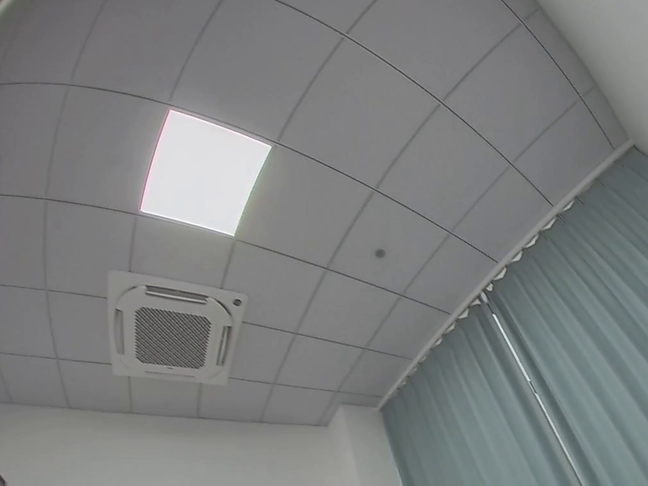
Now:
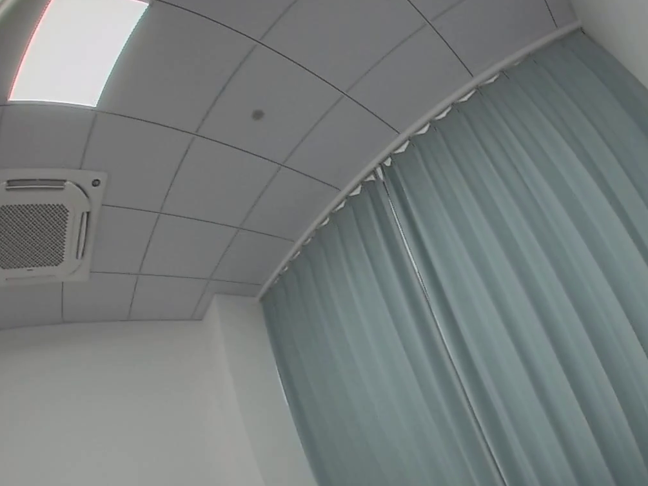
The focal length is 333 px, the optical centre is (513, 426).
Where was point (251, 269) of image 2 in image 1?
[373, 383]
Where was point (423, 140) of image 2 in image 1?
[519, 266]
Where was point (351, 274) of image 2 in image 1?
[467, 388]
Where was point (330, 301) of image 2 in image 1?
[449, 412]
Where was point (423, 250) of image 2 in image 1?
[534, 365]
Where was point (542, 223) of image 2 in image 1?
[638, 333]
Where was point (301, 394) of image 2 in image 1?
out of view
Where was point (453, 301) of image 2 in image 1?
[566, 409]
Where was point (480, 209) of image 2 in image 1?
[581, 326]
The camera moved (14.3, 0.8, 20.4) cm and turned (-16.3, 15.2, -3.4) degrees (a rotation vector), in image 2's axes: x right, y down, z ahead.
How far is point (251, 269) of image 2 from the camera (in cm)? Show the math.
Same point in image 1: (373, 383)
Lens distortion: too large to triangulate
Depth by eye ≈ 213.5 cm
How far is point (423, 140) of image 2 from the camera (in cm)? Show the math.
Same point in image 1: (519, 266)
Lens distortion: too large to triangulate
Depth by eye ≈ 169.0 cm
